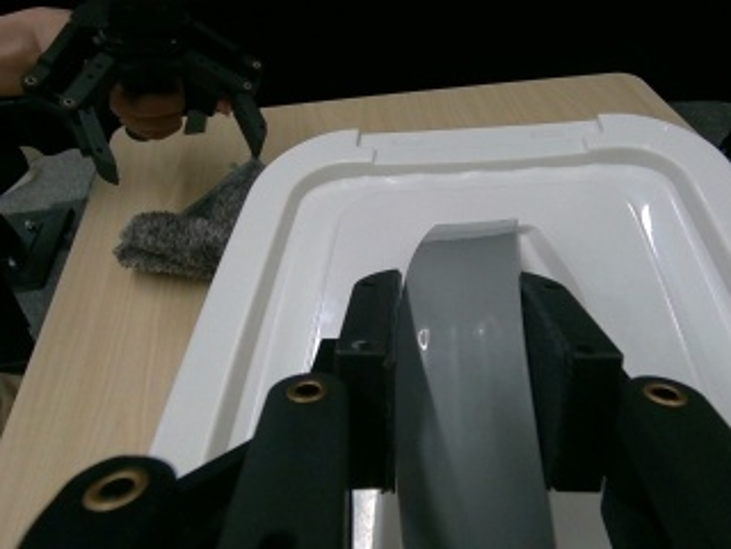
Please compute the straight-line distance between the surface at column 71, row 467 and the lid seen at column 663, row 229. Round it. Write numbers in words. Thirty-three centimetres.
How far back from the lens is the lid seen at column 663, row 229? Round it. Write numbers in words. Sixteen centimetres.
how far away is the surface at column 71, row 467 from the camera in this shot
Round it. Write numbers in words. Thirty centimetres.
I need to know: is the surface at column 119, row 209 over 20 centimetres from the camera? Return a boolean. True
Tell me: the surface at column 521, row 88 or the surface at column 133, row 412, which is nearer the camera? The surface at column 133, row 412.
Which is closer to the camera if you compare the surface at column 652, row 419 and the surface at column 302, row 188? The surface at column 652, row 419.
